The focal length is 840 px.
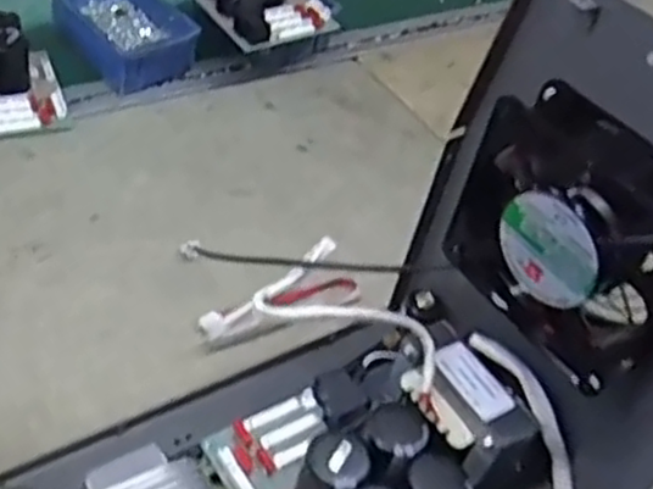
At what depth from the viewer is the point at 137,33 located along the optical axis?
0.838 metres

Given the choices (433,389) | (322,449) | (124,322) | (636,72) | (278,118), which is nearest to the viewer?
(636,72)

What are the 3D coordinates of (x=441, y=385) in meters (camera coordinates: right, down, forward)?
(0.068, 0.085, 0.531)

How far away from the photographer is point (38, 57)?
0.778 metres

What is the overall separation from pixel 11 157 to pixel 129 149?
0.352 ft

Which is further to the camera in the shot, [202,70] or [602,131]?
[202,70]

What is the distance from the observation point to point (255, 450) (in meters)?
0.514

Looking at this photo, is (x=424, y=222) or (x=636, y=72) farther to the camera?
(x=424, y=222)

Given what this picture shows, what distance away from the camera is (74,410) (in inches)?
21.44

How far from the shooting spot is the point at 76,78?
780 mm

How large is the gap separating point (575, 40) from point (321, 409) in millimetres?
266

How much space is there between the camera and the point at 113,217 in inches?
27.12

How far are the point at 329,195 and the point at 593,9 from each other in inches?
14.18

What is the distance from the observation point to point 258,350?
60.0 centimetres

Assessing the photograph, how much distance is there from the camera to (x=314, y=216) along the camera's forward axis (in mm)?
739

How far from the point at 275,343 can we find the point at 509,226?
0.681 feet

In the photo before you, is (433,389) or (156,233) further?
(156,233)

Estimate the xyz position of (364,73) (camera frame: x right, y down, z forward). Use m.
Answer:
(0.040, -0.181, 0.895)

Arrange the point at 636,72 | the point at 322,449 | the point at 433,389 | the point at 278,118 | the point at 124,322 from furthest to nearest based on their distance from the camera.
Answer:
the point at 278,118 → the point at 124,322 → the point at 433,389 → the point at 322,449 → the point at 636,72

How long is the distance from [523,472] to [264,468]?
0.178m

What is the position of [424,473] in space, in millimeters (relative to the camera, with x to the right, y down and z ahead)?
(51, 123, 477)

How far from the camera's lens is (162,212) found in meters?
0.704
